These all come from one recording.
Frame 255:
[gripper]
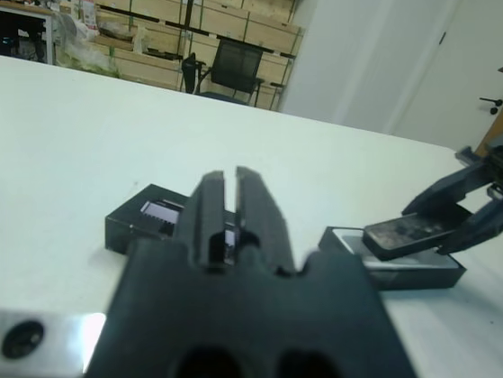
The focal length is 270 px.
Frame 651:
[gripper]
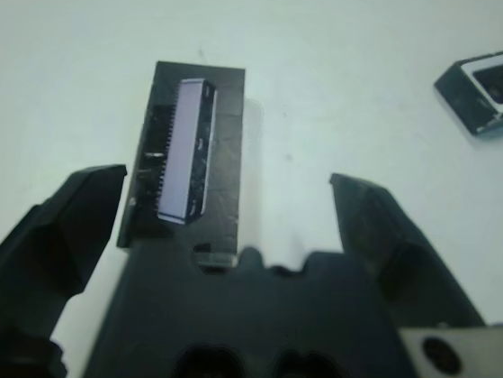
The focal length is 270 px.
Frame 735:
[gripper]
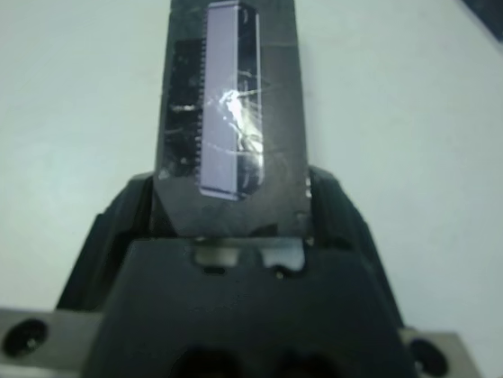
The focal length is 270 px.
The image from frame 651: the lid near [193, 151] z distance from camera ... 0.4 feet
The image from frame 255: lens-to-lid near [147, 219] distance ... 0.6 feet
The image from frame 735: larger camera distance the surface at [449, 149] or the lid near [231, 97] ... the surface at [449, 149]
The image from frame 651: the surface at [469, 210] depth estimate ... 0.6 feet
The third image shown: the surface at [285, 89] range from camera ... 0.3 feet
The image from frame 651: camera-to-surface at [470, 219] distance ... 0.5 feet
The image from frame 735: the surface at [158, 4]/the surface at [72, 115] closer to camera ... the surface at [72, 115]
